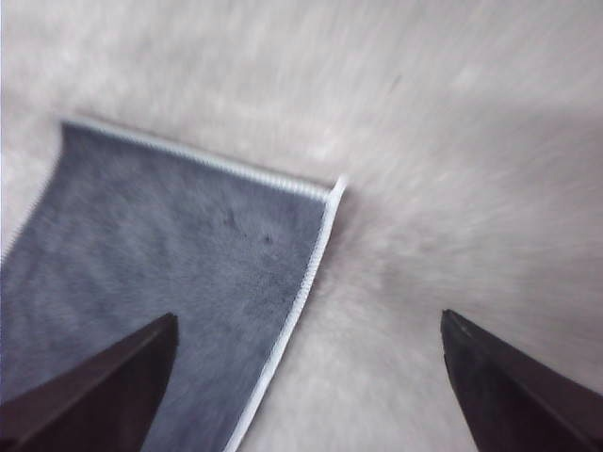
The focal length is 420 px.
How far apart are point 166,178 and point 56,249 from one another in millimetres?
101

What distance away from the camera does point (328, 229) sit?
0.237 metres

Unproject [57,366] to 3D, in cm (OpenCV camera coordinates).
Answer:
(-16.2, 9.1, 27.4)

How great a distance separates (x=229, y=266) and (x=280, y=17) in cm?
19.1

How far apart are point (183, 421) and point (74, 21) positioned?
40.1 cm

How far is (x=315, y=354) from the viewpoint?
21.8cm

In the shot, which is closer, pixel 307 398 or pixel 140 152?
pixel 307 398

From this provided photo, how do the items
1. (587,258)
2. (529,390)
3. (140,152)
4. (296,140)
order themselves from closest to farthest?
(529,390), (587,258), (296,140), (140,152)

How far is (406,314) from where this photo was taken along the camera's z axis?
0.208 metres

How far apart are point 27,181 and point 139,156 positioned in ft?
0.391

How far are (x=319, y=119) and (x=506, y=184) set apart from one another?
117 millimetres

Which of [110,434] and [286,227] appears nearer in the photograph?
[110,434]

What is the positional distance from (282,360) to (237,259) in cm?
6.6

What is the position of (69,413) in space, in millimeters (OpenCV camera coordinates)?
(-42, 33, 75)

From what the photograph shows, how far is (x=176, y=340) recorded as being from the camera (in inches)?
4.83

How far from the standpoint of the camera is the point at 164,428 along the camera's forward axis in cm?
23.4

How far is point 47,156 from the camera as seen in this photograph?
362mm

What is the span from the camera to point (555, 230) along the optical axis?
0.197m

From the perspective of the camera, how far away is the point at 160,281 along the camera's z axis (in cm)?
27.1

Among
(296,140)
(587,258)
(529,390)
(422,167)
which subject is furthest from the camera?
(296,140)

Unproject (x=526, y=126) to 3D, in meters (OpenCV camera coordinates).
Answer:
(0.110, -0.050, 0.219)

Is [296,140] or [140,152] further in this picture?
[140,152]

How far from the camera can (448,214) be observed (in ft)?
0.714
